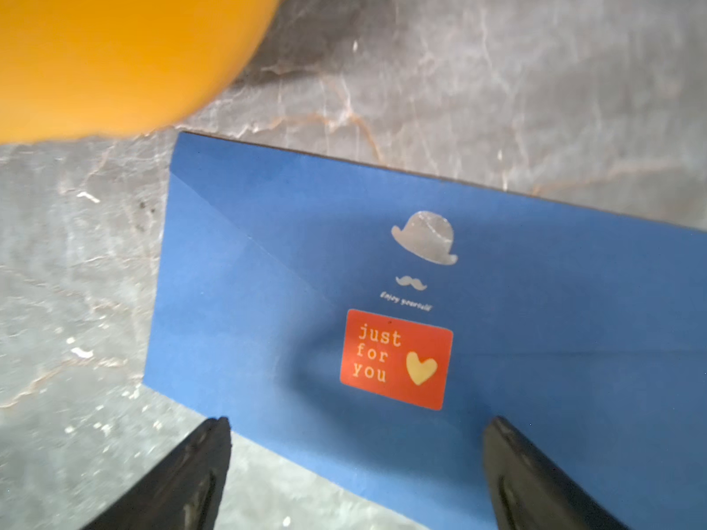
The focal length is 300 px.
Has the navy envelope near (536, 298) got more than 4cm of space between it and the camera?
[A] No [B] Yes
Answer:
B
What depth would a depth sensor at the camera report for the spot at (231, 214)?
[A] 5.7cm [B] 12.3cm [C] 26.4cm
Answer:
B
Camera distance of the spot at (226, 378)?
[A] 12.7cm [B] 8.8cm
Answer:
A
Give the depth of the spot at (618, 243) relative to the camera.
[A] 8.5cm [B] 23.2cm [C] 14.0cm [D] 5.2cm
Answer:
A
